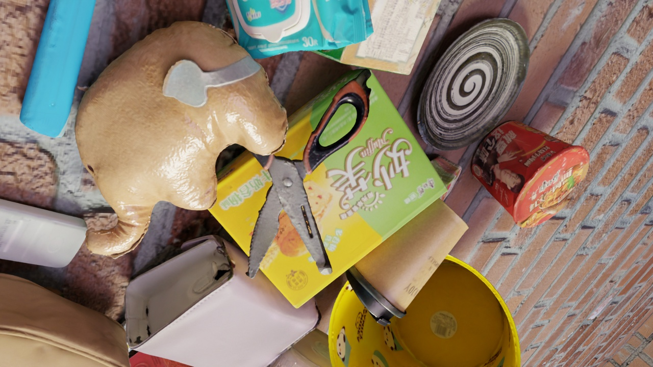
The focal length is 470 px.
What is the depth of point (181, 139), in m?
0.351
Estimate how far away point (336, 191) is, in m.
0.457
